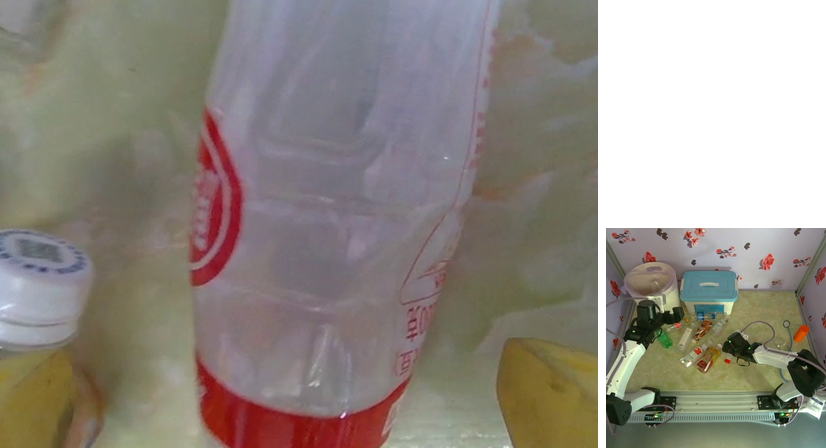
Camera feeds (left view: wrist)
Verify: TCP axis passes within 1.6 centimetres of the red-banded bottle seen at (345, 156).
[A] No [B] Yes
[A] No
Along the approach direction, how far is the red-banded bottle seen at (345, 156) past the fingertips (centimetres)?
0.7 centimetres
